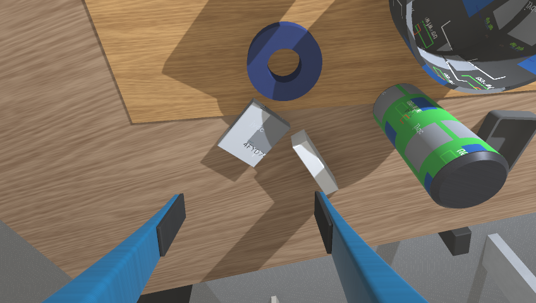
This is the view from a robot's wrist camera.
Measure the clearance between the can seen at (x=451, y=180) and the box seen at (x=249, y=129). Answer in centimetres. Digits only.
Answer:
9
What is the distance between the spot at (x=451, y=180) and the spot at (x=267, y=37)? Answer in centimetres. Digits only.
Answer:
18
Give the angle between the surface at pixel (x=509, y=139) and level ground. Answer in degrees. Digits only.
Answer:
0
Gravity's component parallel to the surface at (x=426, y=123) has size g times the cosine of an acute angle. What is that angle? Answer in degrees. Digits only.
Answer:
0
